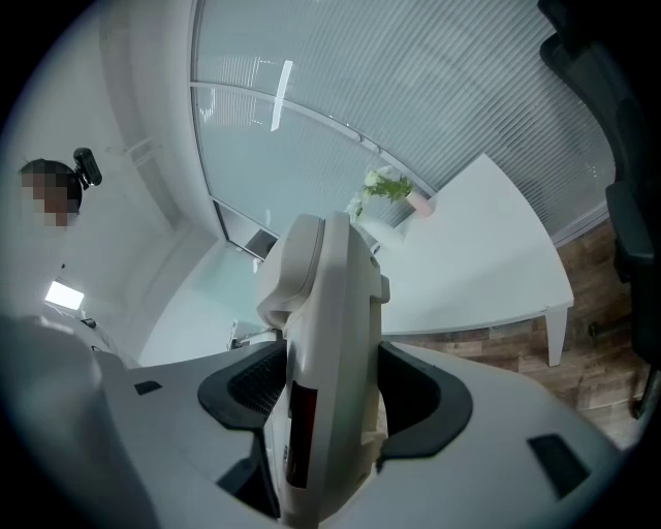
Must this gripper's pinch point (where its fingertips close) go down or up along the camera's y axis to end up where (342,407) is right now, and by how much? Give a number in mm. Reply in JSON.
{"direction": "down", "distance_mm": 20}

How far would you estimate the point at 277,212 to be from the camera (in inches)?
42.18

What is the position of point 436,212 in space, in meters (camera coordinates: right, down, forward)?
(0.385, -0.187, 0.494)

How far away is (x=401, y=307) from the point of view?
0.443 m

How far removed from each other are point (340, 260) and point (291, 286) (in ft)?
0.099

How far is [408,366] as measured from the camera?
0.067 m

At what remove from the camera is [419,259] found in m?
0.473

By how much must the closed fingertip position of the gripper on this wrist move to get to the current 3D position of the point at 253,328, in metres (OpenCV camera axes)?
(-0.127, 0.058, 0.135)

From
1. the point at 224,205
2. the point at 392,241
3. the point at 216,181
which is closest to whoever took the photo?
the point at 392,241

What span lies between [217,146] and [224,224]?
40.27 inches

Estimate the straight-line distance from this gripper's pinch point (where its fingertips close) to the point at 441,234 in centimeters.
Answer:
49.6

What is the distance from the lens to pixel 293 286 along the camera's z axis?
83mm

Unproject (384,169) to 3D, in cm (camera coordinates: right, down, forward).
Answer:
(18.5, -32.4, 47.9)

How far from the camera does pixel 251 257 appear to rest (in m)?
1.869

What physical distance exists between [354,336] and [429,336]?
0.339m

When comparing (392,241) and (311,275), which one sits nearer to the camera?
(311,275)

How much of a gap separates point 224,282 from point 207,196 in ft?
3.193

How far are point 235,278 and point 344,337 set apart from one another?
1.995 metres

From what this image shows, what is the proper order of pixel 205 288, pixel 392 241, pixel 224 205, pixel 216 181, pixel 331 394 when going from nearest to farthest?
pixel 331 394 < pixel 392 241 < pixel 216 181 < pixel 224 205 < pixel 205 288

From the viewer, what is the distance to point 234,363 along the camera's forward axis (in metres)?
0.063

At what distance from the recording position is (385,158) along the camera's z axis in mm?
563

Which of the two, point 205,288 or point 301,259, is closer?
point 301,259

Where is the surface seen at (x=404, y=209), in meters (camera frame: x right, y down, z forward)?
(0.367, -0.272, 0.719)

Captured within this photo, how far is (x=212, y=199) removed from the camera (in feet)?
3.972

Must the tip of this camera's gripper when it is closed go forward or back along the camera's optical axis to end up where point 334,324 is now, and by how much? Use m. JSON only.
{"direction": "back", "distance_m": 0.032}

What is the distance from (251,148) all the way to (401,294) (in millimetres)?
1052

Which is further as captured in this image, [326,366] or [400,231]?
[400,231]
